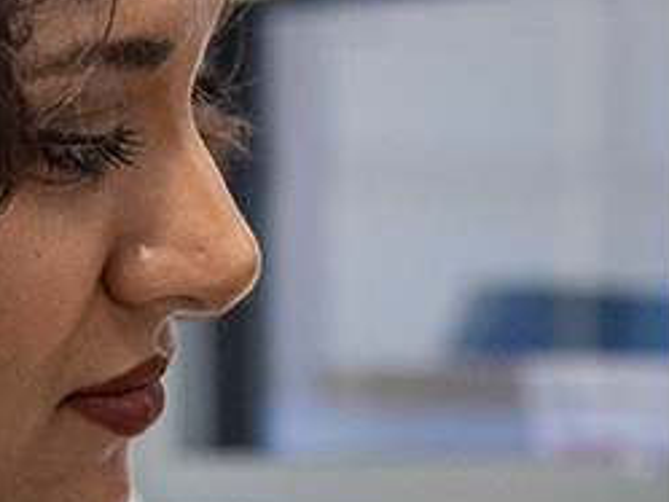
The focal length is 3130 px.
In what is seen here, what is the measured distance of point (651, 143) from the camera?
7.63 ft

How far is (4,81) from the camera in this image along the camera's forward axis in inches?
30.7

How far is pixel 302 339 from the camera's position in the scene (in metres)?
2.69

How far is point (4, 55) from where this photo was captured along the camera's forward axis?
78 cm

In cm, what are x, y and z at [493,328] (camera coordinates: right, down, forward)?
(13, 6, 250)

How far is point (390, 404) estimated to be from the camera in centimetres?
261

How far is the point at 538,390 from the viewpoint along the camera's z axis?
8.07ft

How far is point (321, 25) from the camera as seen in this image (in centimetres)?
264

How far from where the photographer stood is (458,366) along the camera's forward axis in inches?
99.5

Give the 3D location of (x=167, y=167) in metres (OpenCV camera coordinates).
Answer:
(-0.04, -0.02, 0.83)

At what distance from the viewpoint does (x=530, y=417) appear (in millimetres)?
2471

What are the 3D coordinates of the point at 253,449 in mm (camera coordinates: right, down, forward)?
(-64, 171, 2752)
